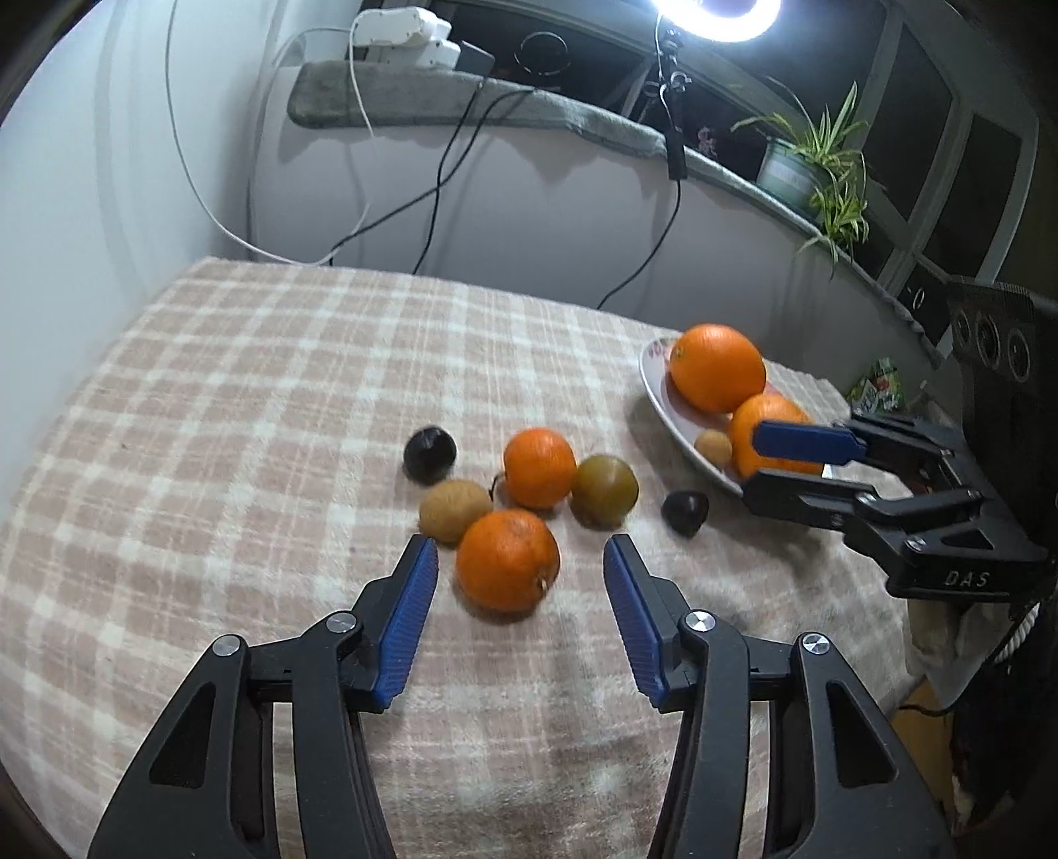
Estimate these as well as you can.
Operator: How wide does the hand have to open to take the dark fruit at pixel [431, 448]?
Robot: 2.3 cm
Operator: Please compare the tan round fruit at pixel [714, 445] and the green fruit at pixel [604, 481] and say which is nearer to the camera.
Robot: the green fruit
